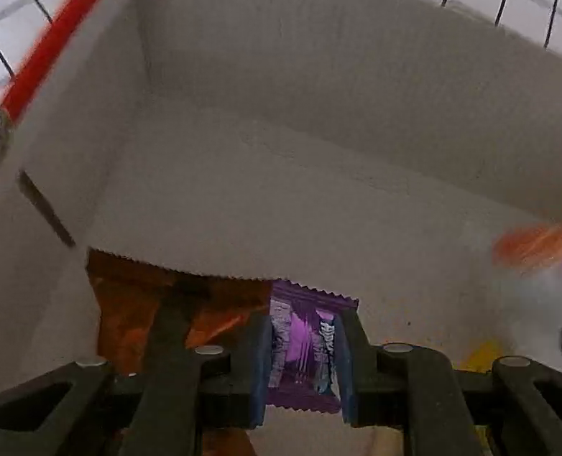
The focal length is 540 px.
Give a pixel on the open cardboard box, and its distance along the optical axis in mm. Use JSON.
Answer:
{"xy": [279, 41], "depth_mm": 221}

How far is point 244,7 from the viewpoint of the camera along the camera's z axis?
8.27 inches

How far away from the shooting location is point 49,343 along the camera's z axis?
0.759 ft

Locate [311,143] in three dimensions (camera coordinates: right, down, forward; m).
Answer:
(0.016, -0.043, 0.274)

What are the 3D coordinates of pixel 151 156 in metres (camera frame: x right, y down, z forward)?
(-0.066, -0.036, 0.266)

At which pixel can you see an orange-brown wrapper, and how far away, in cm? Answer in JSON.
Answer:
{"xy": [136, 306], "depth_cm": 20.1}

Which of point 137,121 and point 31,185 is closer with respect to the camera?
point 31,185

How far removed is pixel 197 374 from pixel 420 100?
6.91 inches

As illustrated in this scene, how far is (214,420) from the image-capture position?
9.0cm

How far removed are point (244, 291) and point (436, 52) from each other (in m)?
0.122

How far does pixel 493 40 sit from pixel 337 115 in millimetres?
90

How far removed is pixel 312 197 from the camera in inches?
10.43

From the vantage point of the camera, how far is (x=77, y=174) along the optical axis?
220mm

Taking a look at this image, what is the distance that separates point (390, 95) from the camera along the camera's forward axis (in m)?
0.230

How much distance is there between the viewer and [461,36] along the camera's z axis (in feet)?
0.622

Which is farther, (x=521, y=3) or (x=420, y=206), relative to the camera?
(x=521, y=3)

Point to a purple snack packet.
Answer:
[302,350]

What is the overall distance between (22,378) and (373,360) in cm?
19.0

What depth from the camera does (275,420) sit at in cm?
22.8

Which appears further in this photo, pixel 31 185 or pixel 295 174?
pixel 295 174
